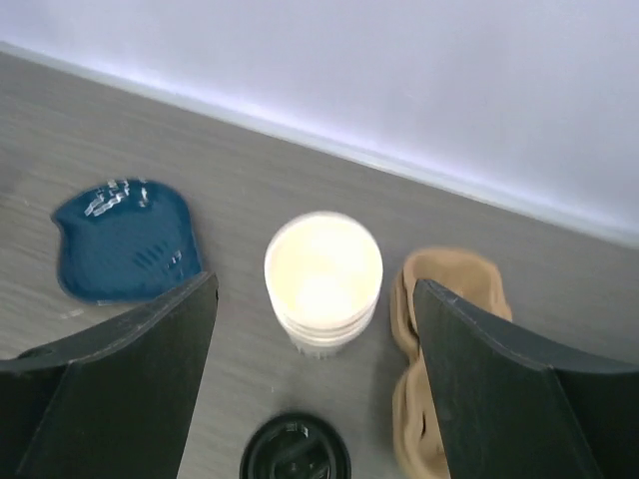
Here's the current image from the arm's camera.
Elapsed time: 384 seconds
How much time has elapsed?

384 seconds

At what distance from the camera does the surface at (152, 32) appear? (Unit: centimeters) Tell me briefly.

Its depth is about 53.9 cm.

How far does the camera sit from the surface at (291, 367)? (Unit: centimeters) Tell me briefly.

That's 40.7 cm.

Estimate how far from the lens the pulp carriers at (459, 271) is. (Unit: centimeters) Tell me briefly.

39.7 cm from the camera.

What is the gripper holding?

The gripper doesn't appear to be holding anything.

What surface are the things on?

A flat grey surface.

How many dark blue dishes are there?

There is one dark blue dish.

